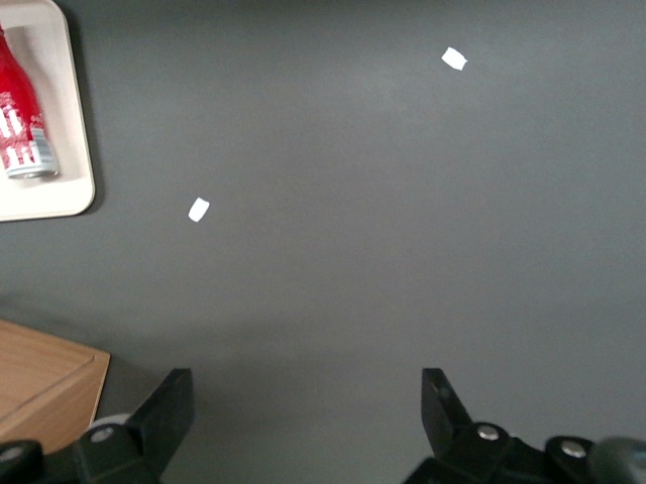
The tray at pixel (72, 195) to point (320, 86), how far?
13.9 inches.

At which pixel can you see the bottle, and how far away, in inches?
(18, 110), 18.0 inches

please estimate depth for point (297, 412)
21.3 inches.

